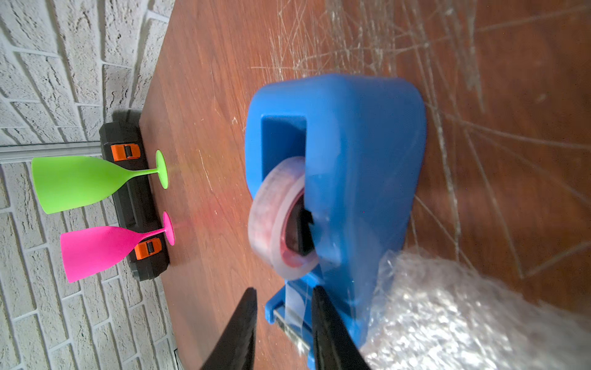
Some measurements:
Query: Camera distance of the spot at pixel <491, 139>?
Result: 6.7 cm
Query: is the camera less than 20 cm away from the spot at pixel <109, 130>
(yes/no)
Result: no
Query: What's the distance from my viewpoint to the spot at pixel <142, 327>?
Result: 73.5 cm
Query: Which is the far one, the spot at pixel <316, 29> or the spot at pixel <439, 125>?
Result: the spot at pixel <316, 29>
